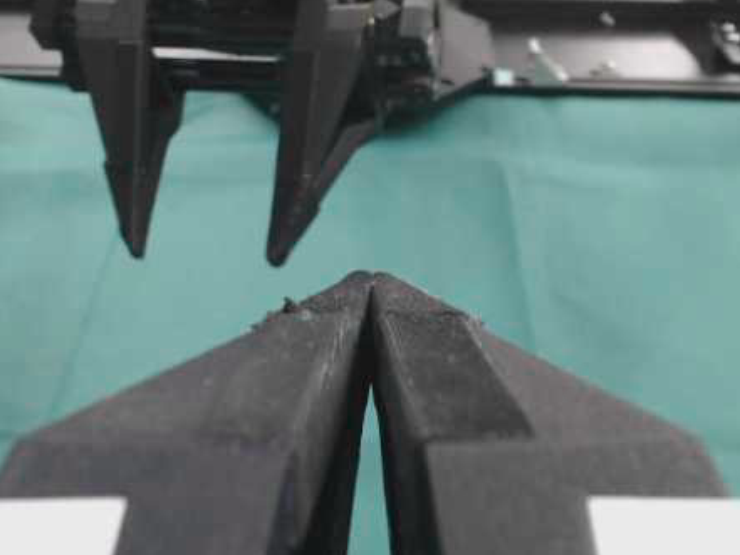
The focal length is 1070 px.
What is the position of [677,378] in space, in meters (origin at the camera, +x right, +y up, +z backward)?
(0.142, -0.047, -0.496)

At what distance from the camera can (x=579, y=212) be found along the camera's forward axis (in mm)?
588

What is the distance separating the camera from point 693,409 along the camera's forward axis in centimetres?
48.2

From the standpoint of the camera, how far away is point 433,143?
2.082ft

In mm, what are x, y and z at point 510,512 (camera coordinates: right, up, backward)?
(7, -12, -57)

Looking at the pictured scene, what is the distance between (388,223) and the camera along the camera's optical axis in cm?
57.1

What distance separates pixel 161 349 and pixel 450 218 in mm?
175

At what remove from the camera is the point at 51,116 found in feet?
2.100

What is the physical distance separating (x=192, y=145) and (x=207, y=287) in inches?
5.16

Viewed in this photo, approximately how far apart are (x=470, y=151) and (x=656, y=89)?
0.495ft

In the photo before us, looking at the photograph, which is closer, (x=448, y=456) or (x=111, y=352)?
(x=448, y=456)

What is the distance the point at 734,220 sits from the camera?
58.9 cm

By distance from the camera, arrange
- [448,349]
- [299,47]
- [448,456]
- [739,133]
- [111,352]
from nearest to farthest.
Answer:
[448,456] → [448,349] → [299,47] → [111,352] → [739,133]

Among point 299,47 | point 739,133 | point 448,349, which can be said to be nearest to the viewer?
point 448,349

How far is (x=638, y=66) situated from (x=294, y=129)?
1.582ft

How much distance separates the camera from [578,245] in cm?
56.4

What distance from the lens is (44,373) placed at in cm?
47.9

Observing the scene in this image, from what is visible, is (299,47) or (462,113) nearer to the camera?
(299,47)

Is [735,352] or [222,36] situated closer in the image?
[222,36]

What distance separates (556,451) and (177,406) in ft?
0.083

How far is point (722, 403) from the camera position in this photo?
487 millimetres

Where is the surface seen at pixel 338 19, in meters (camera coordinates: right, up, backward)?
(-0.010, 0.078, -0.322)

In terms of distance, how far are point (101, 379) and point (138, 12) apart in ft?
0.675
